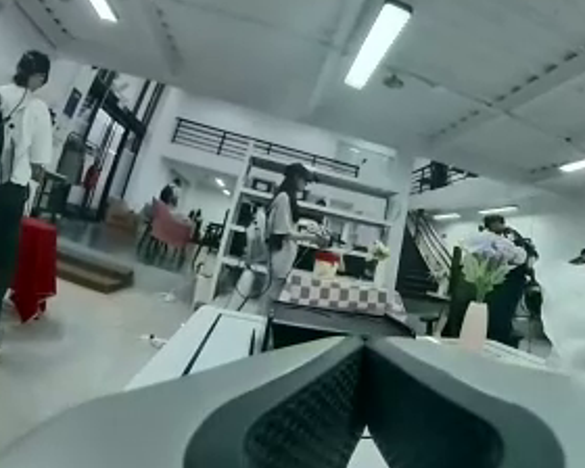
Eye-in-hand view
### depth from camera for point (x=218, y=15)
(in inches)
107.1in

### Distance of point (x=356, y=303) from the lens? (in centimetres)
229.8cm

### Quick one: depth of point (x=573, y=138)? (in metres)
2.944m

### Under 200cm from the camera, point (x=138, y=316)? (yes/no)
no

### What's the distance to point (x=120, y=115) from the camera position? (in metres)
5.414m

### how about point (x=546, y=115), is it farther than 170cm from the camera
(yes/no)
yes

